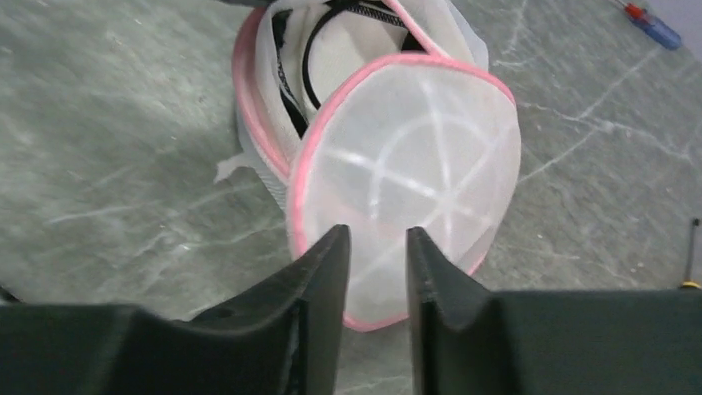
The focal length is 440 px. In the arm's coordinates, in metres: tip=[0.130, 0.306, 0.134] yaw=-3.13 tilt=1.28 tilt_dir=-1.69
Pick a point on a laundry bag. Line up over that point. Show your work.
Laundry bag: at (376, 112)
Where the gripper would land: (295, 286)
Offset right in the picture ≈ 0.010 m
Offset up in the picture ≈ 0.066 m
Picture right, in the arm's axes = (cos(yaw), sin(yaw)) = (cos(-3.13), sin(-3.13)) = (-1.000, -0.012)
Picture up, in the arm's axes = (-sin(yaw), cos(yaw)) = (0.012, -1.000)
Move = offset right × picture right + offset up × picture up = 0.010 × (-1.000, -0.012) + 0.066 × (0.012, -1.000) = (-0.009, -0.066) m
Target = tip + move = (0.130, 0.306) + (-0.009, -0.066) = (0.121, 0.240) m
Length of the move = √((-0.009)² + (-0.066)²) = 0.067 m
Lined up before moving (within 0.02 m)? 0.067 ≥ 0.02, so no
